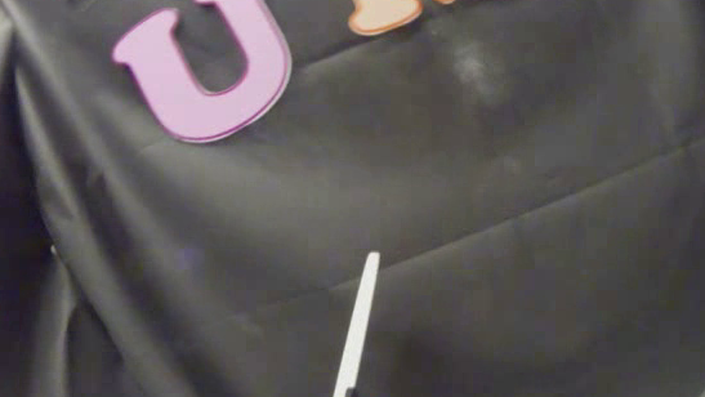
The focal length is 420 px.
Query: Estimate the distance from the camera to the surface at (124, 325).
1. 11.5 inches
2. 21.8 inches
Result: 2. 21.8 inches
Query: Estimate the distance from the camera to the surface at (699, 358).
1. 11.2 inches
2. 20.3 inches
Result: 2. 20.3 inches
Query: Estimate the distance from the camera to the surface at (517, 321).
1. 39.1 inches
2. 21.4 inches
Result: 2. 21.4 inches
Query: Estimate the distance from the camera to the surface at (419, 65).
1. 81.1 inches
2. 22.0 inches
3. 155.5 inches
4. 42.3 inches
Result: 2. 22.0 inches
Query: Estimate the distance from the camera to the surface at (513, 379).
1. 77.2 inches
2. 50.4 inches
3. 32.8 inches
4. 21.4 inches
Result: 4. 21.4 inches
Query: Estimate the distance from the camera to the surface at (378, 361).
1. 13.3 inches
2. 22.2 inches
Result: 2. 22.2 inches
